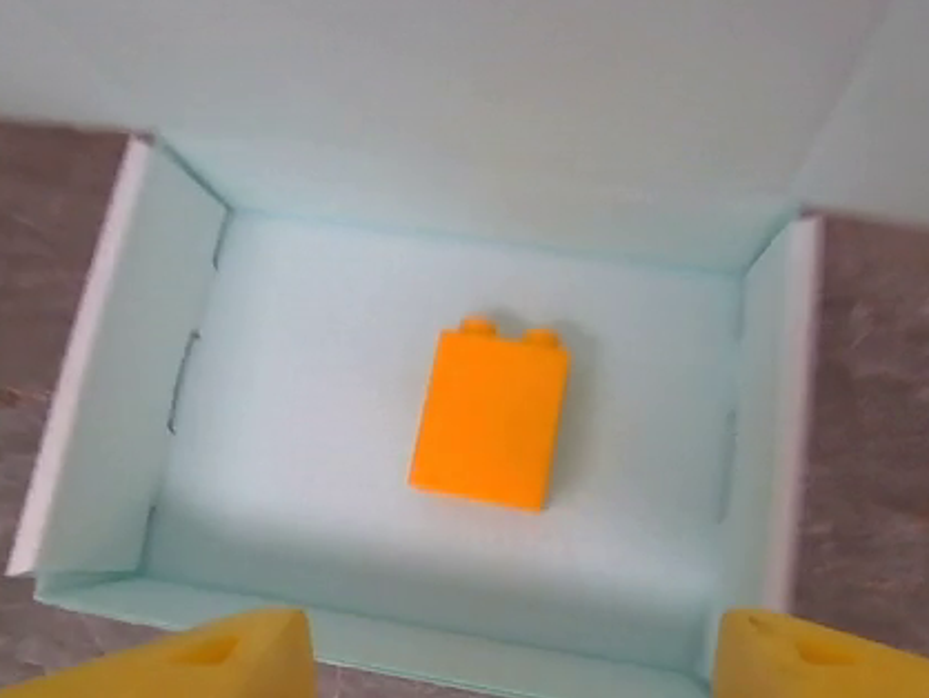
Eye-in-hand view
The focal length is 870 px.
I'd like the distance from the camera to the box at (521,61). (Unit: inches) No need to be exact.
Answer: 5
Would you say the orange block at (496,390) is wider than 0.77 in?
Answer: yep
